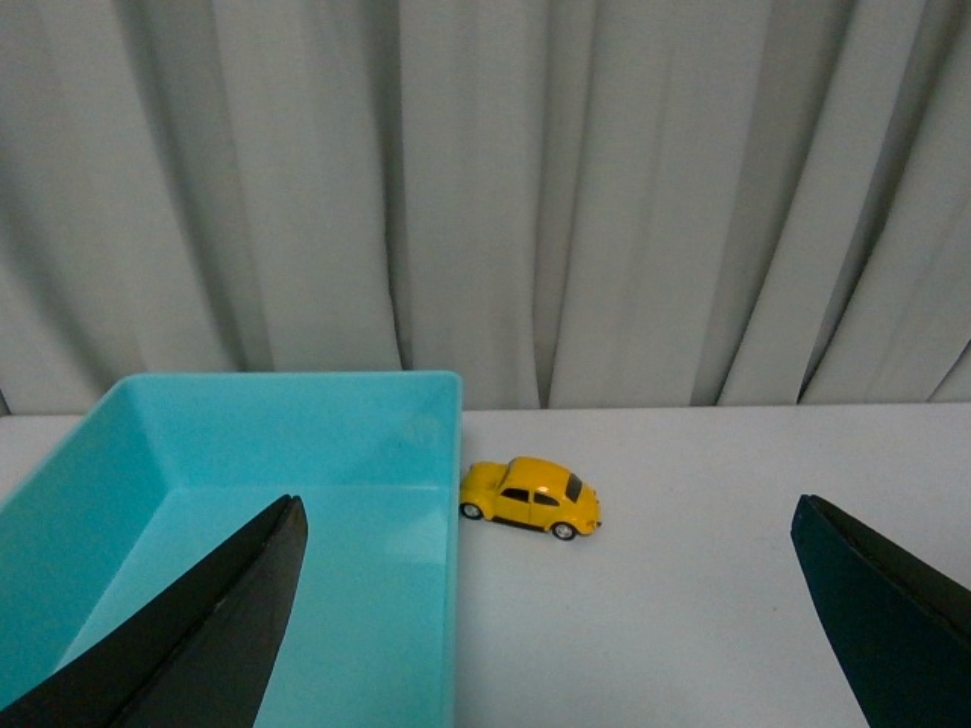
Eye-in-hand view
Operator: From this vantage point, how far off is the yellow beetle toy located at <531, 498>? In centimetres, please.
Robot: Its depth is about 42.7 centimeters.
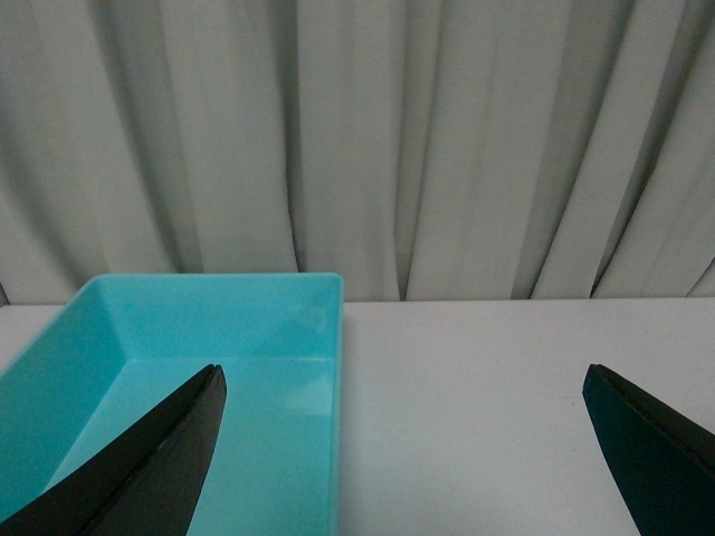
Operator: From this vantage point, how far off is the teal plastic bin located at <322, 286>? In centimetres, please.
Robot: Its depth is about 43.1 centimeters.
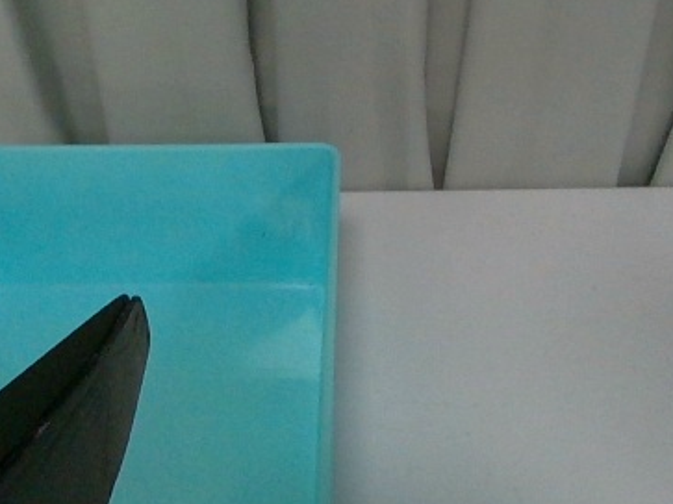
Operator: From this vantage point, how far off is the turquoise tray located at <330, 249>? In centimetres, please.
Robot: Its depth is about 35.2 centimeters.
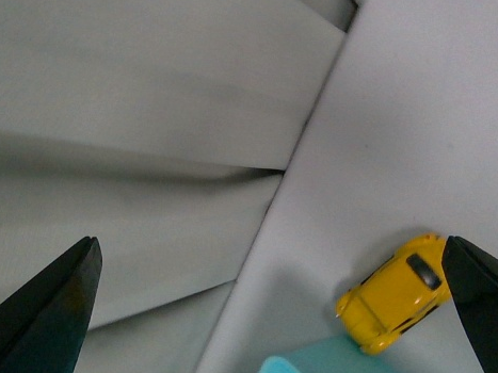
Operator: From this vantage point, how far off is the yellow beetle toy located at <395, 291>? In centimetres, please.
Robot: Its depth is about 29.8 centimeters.
